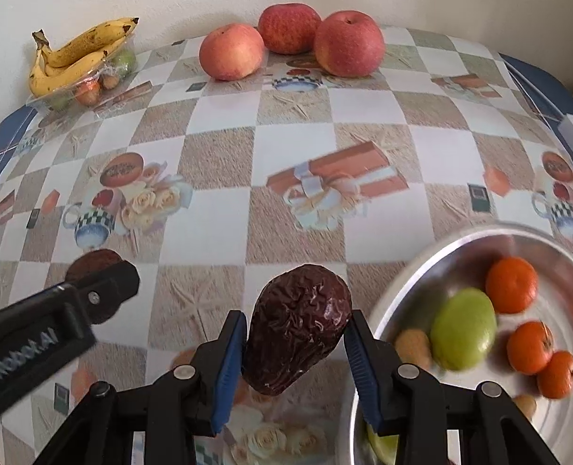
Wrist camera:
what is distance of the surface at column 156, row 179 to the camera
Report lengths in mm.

227 mm

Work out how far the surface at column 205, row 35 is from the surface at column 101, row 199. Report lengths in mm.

306 mm

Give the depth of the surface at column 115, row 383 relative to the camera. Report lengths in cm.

15.3 cm

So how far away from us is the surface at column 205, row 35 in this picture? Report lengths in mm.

357 mm

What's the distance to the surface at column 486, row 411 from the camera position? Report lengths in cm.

5.0 cm

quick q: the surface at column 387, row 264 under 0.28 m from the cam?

yes

